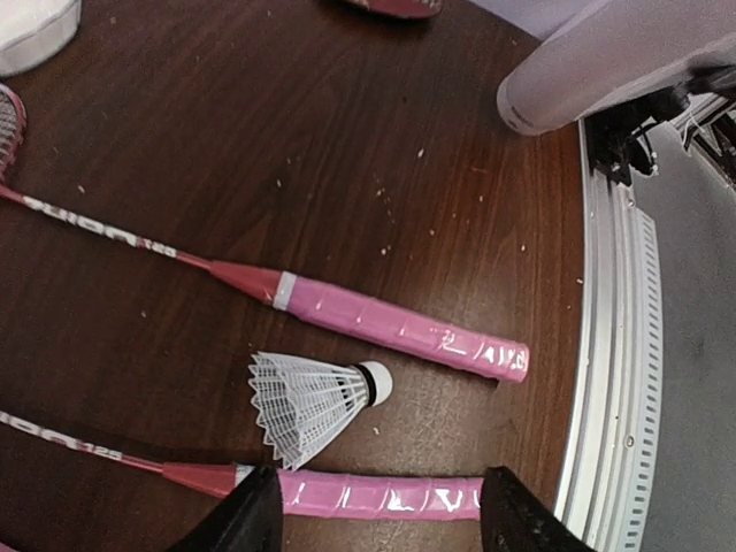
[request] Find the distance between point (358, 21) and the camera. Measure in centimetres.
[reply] 36.3 cm.
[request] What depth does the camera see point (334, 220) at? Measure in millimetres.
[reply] 269 mm.
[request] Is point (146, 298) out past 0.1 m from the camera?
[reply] Yes.
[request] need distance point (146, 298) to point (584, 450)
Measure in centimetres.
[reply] 34.3 cm.
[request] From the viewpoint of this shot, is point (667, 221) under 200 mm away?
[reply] No.
